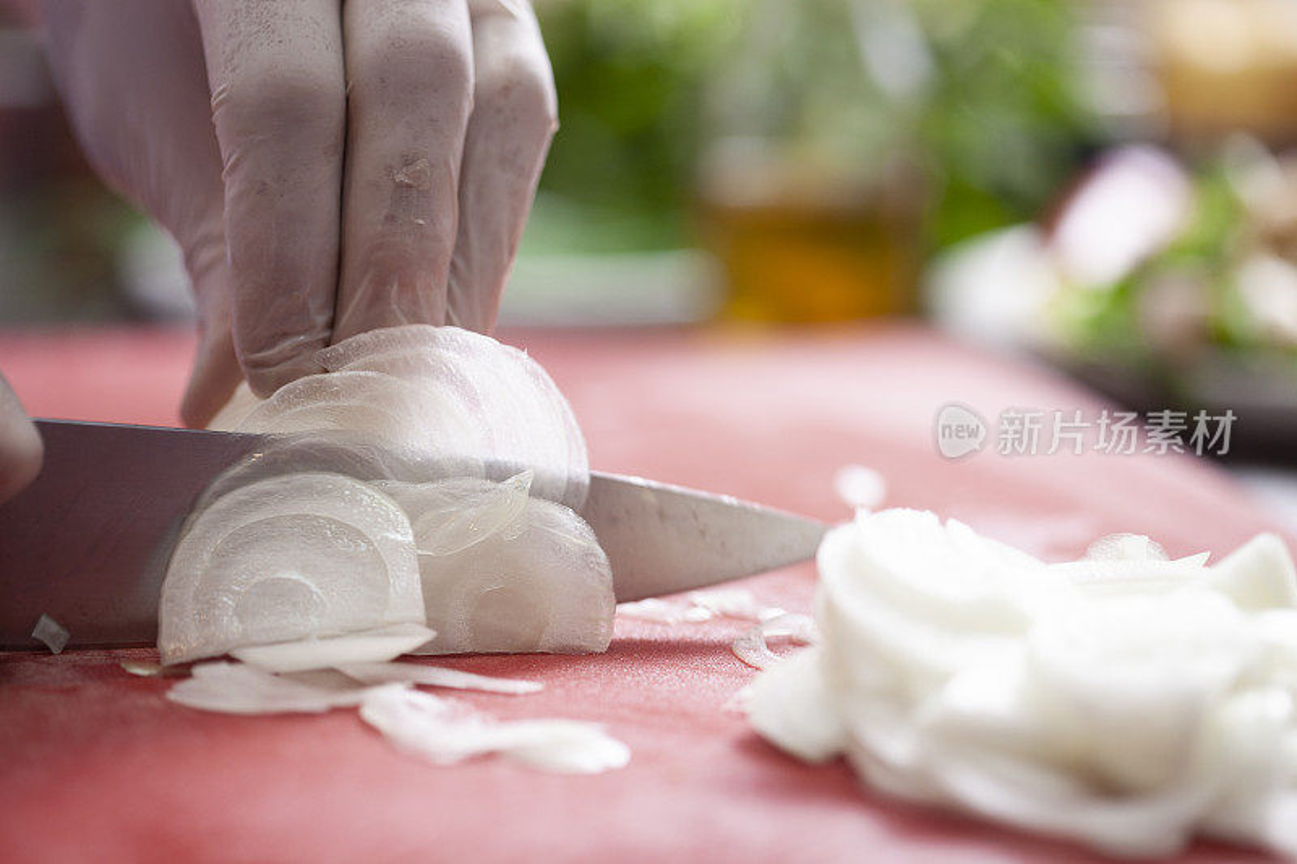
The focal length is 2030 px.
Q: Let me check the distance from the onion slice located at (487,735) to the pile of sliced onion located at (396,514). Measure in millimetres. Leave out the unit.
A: 44
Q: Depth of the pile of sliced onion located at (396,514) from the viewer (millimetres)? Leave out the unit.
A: 306
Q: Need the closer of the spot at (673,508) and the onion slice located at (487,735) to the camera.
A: onion slice located at (487,735)
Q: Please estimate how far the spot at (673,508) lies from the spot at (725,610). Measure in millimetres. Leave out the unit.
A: 26
